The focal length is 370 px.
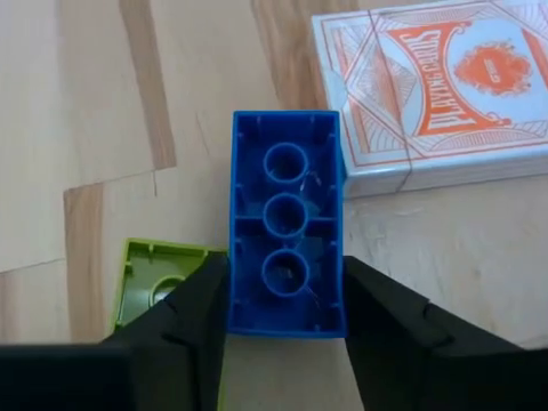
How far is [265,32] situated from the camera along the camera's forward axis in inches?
6.28

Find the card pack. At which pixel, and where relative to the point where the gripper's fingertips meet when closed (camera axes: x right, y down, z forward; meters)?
(454, 85), offset (0.057, -0.059, 0.019)

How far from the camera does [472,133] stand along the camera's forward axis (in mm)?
122

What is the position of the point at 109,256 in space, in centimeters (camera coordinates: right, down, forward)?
(-5.7, 1.8, 12.5)

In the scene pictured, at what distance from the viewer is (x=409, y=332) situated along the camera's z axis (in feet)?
0.216

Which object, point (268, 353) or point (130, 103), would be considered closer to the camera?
point (268, 353)

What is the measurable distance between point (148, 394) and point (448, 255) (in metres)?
0.113

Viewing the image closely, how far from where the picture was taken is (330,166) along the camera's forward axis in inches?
4.22

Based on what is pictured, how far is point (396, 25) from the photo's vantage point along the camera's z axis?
13.6 centimetres

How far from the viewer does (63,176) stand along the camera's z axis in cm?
13.5

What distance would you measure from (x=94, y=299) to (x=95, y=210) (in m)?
0.032

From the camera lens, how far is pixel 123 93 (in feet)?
0.486

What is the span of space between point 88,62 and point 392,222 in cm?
13.9

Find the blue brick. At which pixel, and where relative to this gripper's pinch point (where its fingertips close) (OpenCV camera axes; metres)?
(283,223), offset (-0.001, -0.014, -0.004)

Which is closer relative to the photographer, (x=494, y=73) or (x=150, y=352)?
(x=150, y=352)

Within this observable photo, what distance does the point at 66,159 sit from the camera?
137 mm

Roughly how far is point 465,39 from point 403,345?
0.115m

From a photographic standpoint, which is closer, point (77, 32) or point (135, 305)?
point (135, 305)

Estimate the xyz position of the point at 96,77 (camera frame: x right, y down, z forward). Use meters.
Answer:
(-0.074, -0.054, 0.151)
